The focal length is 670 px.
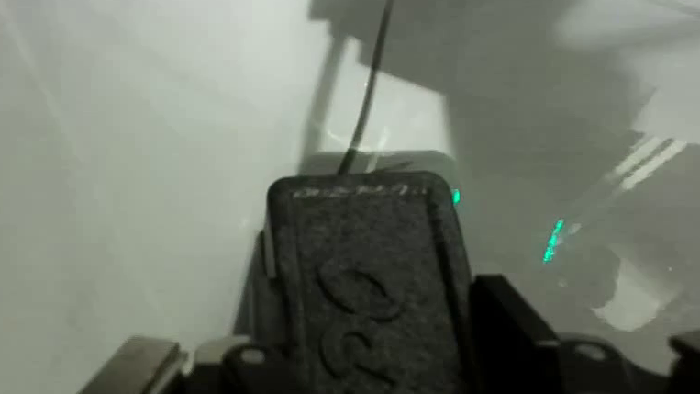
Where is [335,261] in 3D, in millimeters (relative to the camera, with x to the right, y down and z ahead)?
(-4, 15, 156)

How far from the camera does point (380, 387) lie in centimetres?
14.2

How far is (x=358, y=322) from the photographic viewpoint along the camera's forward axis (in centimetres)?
14.8

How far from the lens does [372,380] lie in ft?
0.47

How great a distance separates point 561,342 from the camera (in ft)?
0.44

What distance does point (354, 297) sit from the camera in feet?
0.50

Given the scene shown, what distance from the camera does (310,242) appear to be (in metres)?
0.16

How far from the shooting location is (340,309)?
0.490 feet

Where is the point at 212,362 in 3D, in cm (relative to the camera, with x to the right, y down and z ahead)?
(-2.6, 3.1, 12.3)

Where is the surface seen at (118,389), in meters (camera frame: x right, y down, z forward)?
(-0.038, 0.031, 0.104)

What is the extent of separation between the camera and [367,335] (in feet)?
0.48

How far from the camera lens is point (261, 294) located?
0.15m
